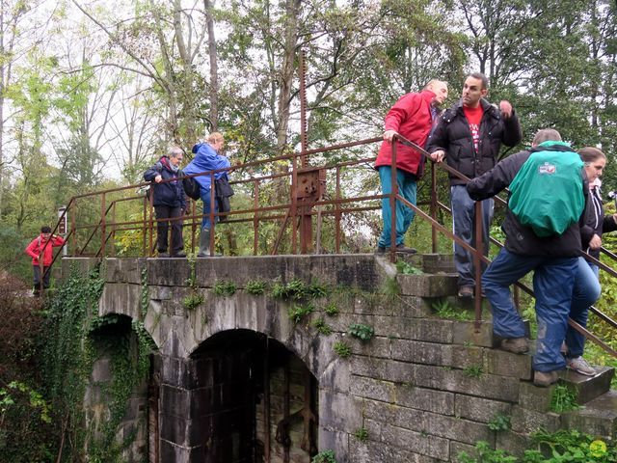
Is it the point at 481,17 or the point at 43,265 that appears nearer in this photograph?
the point at 43,265

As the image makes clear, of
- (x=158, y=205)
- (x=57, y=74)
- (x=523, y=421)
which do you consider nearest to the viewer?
(x=523, y=421)

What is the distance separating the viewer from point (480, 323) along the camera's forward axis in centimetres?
384

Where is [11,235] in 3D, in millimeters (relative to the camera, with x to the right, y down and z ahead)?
(-10441, 152, 18531)

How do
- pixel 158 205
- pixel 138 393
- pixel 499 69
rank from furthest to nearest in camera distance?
pixel 499 69 > pixel 138 393 > pixel 158 205

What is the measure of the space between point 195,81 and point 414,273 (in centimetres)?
1027

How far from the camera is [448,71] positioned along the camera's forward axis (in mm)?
15844

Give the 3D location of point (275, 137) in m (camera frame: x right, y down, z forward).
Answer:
(-0.89, -2.53, 14.20)

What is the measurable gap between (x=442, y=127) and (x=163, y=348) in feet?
15.9

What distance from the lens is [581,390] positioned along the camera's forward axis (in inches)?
141

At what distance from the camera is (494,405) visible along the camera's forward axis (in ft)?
12.3

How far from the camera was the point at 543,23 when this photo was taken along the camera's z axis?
16.1 meters

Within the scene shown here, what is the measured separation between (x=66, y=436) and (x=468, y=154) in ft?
28.2

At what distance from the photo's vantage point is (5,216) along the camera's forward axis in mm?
21609

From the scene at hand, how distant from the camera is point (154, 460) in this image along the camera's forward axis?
9.53 m

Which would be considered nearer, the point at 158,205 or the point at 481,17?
the point at 158,205

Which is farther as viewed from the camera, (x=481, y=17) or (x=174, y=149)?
(x=481, y=17)

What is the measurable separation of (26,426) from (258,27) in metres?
9.87

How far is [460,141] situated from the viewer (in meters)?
4.40

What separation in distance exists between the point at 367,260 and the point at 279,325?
1379 mm

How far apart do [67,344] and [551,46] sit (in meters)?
14.9

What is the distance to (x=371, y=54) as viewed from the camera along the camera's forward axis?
1280cm

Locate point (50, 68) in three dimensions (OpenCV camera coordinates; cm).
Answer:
(-755, -479, 1546)
